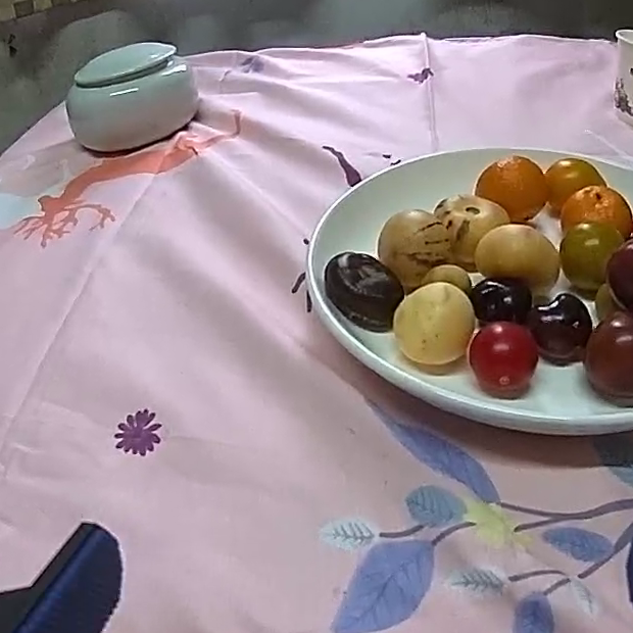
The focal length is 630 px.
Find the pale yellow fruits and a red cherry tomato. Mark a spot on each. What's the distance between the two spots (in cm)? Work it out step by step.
Pale yellow fruits: pixel (434, 324), depth ≈ 28.5 cm
Red cherry tomato: pixel (502, 359), depth ≈ 27.4 cm
Offset across the image ≈ 3.4 cm
Depth offset = 28.5 - 27.4 = 1.1 cm
Total distance = sqrt(offset across the image^2 + depth offset^2) = sqrt(3.4^2 + 1.1^2) = 3.6 cm
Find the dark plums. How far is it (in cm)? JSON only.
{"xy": [625, 359], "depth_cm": 26.0}
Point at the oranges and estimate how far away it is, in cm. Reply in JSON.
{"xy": [513, 186], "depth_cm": 36.7}
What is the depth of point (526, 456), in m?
0.266
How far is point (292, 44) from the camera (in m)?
1.168
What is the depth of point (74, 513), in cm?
25.3
